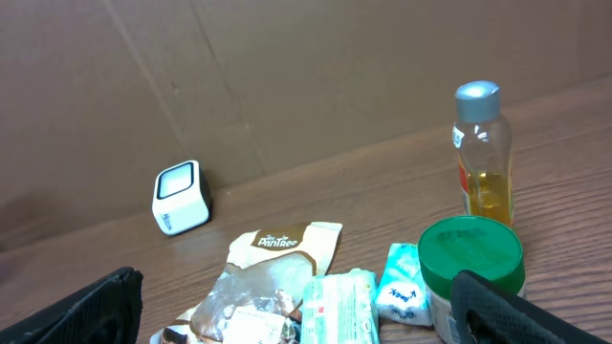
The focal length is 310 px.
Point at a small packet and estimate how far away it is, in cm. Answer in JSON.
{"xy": [403, 292], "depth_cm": 26.3}
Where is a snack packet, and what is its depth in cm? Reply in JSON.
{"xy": [279, 256], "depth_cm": 37.4}
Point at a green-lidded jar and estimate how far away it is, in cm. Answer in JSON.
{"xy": [469, 243], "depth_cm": 21.4}
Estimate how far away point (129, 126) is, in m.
0.636
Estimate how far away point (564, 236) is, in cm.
28.9
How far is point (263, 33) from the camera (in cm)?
54.2
